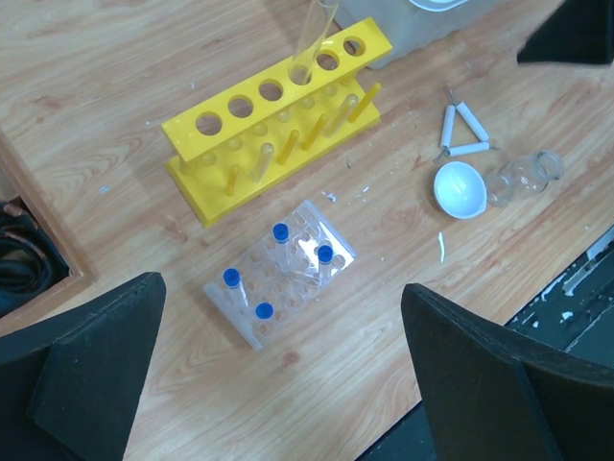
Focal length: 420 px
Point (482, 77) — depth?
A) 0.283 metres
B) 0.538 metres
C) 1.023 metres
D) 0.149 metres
B
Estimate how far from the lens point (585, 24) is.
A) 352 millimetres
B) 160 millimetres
A
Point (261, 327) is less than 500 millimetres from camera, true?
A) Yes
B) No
A
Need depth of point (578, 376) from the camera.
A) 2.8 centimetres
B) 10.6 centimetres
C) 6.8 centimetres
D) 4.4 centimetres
C
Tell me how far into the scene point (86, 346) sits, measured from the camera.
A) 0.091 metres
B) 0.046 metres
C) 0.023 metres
A
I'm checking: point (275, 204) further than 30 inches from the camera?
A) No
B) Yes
A
